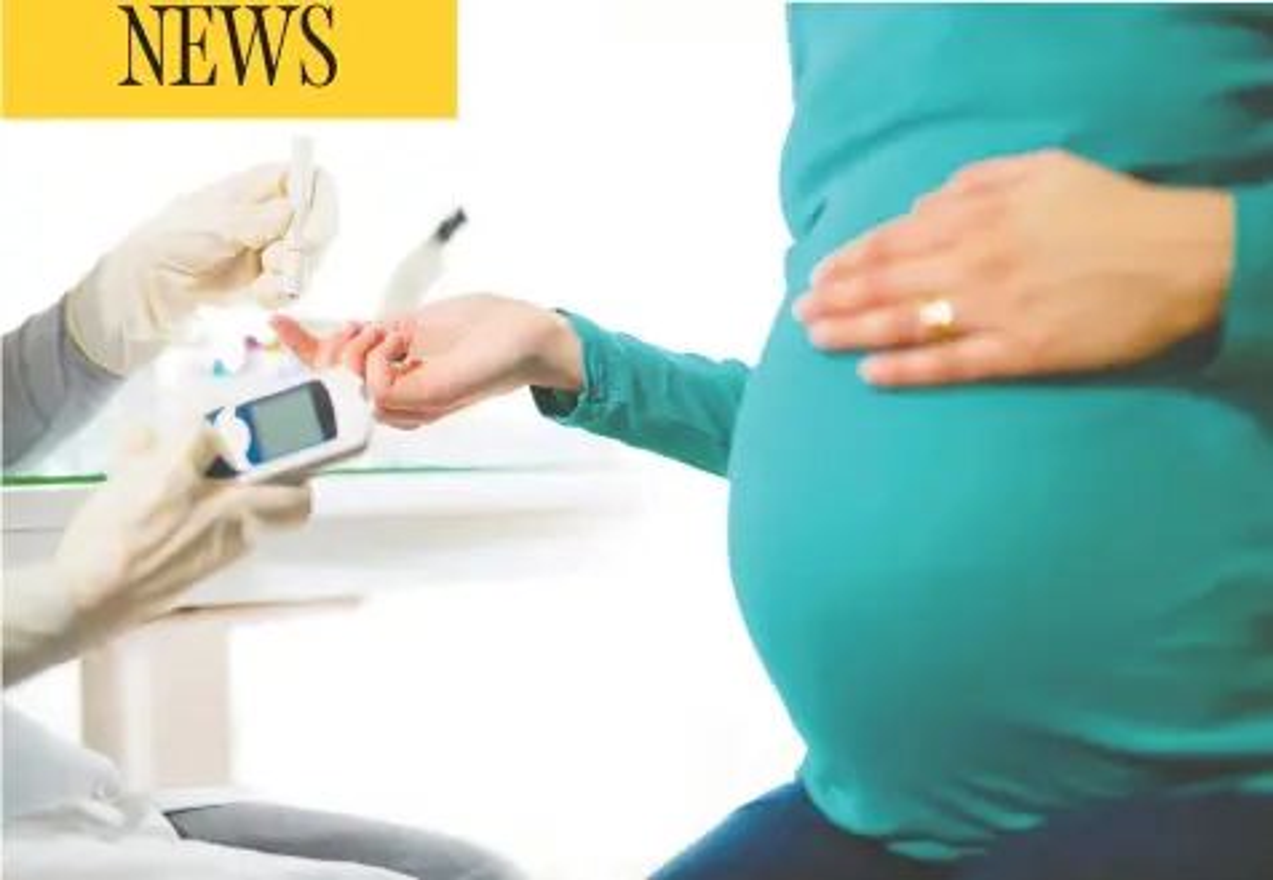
Input: Estimate depth: the white latex glove located at (196, 263). (in cm) Round it.
Output: About 122 cm.
Input: Given the spot at pixel (886, 726) and the spot at pixel (589, 148), return the one closer to the camera.
Output: The spot at pixel (886, 726).
Input: What's the camera's distance to the blood glucose meter in cm? Round it.
Output: About 117 cm.
Input: Can you tell me whether the spot at pixel (512, 169) or the spot at pixel (1252, 739) is closer to the camera?
Output: The spot at pixel (1252, 739).
Input: Please estimate how far the blood glucose meter located at (292, 426) lies from the white latex glove located at (196, 263). (in cm) Round it.
Output: About 12 cm.
